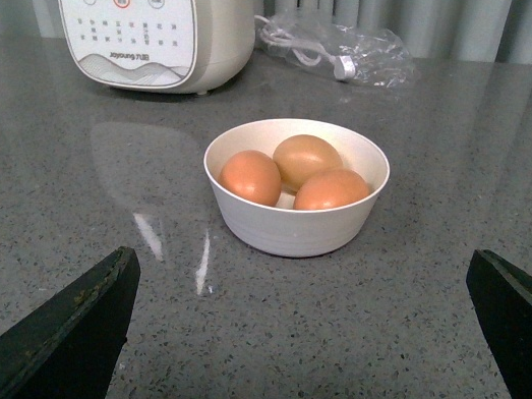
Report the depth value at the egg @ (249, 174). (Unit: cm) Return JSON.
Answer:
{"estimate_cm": 26.0}
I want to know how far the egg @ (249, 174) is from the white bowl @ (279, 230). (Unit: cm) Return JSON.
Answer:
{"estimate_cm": 4.8}
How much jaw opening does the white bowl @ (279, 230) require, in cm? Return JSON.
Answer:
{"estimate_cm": 10.4}
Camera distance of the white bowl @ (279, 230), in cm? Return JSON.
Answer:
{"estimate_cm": 22.7}
